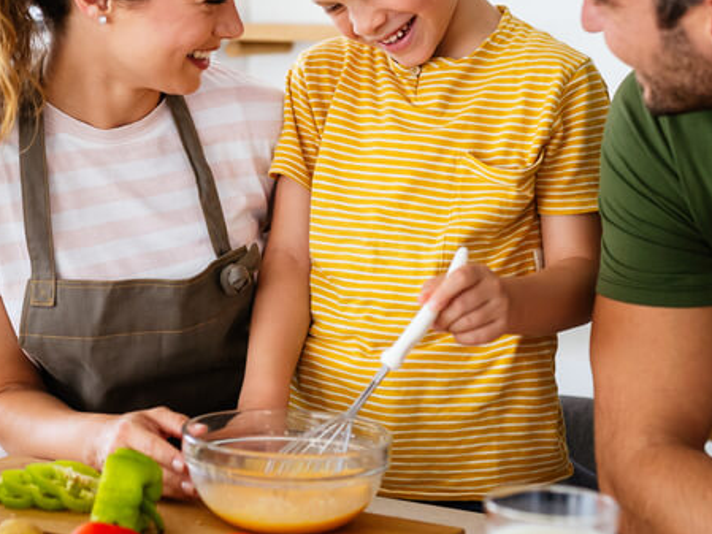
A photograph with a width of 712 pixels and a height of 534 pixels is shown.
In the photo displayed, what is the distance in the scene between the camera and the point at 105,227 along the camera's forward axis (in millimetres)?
1740

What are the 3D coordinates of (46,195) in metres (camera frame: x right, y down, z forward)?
(-0.37, -0.09, 1.70)

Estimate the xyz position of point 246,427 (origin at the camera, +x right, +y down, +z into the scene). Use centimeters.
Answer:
(-11, 16, 139)

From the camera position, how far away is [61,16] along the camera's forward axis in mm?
1783

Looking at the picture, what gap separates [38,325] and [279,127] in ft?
1.39

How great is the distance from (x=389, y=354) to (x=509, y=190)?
0.40 metres

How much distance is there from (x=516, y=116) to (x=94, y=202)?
53 cm

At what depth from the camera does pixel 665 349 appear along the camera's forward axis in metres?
1.41

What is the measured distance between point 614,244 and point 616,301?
6 cm

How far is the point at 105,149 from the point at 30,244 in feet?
0.54

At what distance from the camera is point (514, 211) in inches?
65.4

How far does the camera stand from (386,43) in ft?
5.46

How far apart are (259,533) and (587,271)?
22.6 inches

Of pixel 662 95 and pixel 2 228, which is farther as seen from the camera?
pixel 2 228

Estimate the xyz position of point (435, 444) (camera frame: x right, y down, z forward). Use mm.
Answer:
(95, 213, 1693)

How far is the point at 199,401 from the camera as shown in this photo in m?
1.77

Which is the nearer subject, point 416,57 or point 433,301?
point 433,301

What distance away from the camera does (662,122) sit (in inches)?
55.2

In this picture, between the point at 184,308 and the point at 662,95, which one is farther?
the point at 184,308

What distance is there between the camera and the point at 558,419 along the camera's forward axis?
1754 millimetres

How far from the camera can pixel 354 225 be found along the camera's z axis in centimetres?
173
